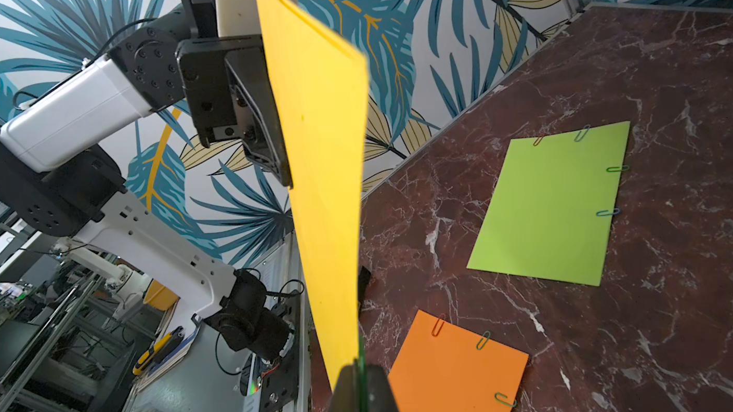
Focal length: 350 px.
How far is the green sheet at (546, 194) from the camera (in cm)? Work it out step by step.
True size: about 15.1 cm
Edge pixels: (497, 182), (615, 211)
Size in the image = sqrt((615 - 497)^2 + (211 - 182)^2) = 122 px
Distance = focal length * true size / size in the image = 350 * 15.1 / 122 = 43.3 cm
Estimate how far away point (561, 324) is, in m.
0.34
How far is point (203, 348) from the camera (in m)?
0.77
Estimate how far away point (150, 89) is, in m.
0.30
